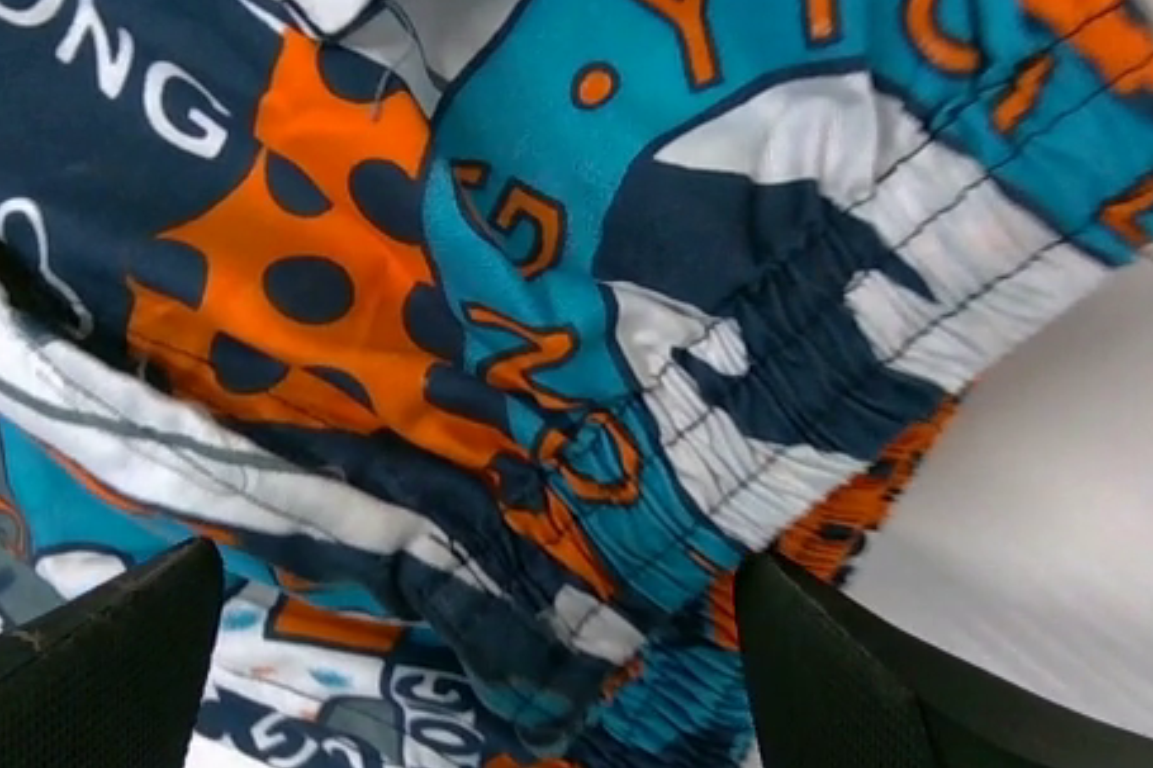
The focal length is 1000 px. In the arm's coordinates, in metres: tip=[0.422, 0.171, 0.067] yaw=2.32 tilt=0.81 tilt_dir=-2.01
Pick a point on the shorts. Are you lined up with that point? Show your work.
Shorts: at (746, 368)
Where the gripper would land, going straight down: (482, 565)
Error right in the picture ≈ 0.038 m
Error up in the picture ≈ 0.031 m
Picture right, in the arm's axes = (cos(yaw), sin(yaw)) = (cos(2.32), sin(2.32)) = (-0.681, 0.732)
Picture up, in the arm's axes = (-sin(yaw), cos(yaw)) = (-0.732, -0.681)
Move = error right × picture right + error up × picture up = 0.038 × (-0.681, 0.732) + 0.031 × (-0.732, -0.681) = (-0.049, 0.007) m
New position = tip + move = (0.422, 0.171) + (-0.049, 0.007) = (0.373, 0.178) m
Distance to move = √((-0.049)² + 0.007²) = 0.049 m
Lined up (within 0.02 m)? 0.049 ≥ 0.02, so no
